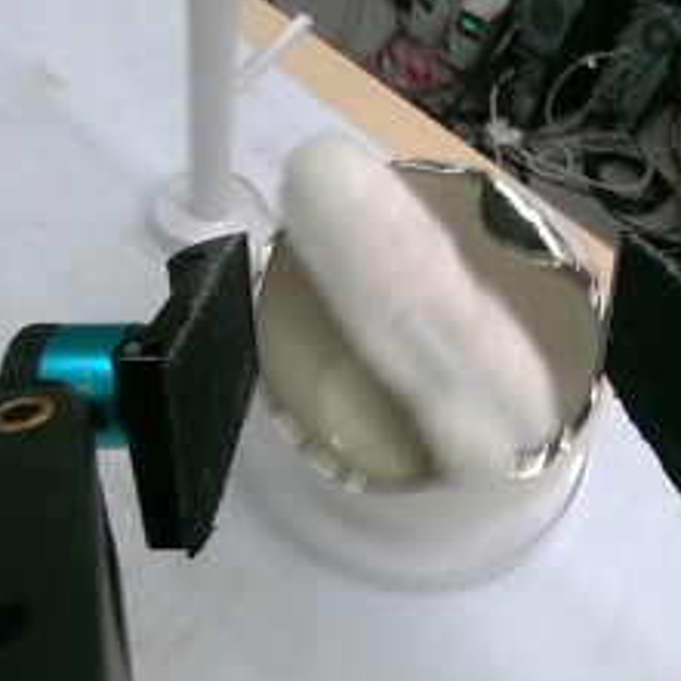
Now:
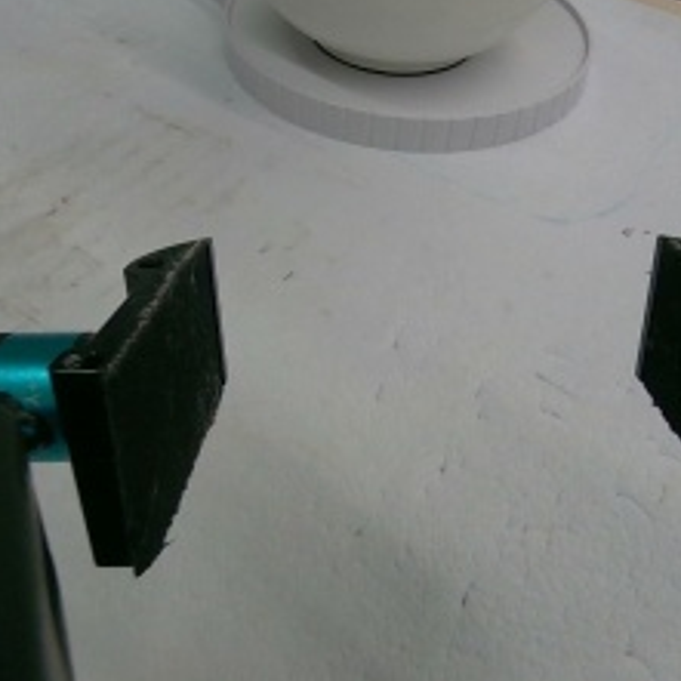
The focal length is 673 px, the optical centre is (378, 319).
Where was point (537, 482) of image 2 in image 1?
out of view
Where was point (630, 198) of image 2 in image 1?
out of view
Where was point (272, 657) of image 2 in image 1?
out of view
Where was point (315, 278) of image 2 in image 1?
out of view
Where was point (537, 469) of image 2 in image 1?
out of view
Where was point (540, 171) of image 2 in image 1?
[502, 633]
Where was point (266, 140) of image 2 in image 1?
[240, 550]
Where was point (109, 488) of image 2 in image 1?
on the gripper
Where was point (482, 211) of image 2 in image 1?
out of view
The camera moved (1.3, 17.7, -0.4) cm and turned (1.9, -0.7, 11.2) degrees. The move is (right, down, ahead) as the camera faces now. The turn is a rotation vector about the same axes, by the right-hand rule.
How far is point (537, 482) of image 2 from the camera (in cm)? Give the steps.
Same point in image 1: out of view, so can't triangulate
Depth by eye ≈ 17.2 cm
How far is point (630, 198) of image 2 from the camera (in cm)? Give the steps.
Same point in image 1: out of view, so can't triangulate
Depth by eye ≈ 25.1 cm
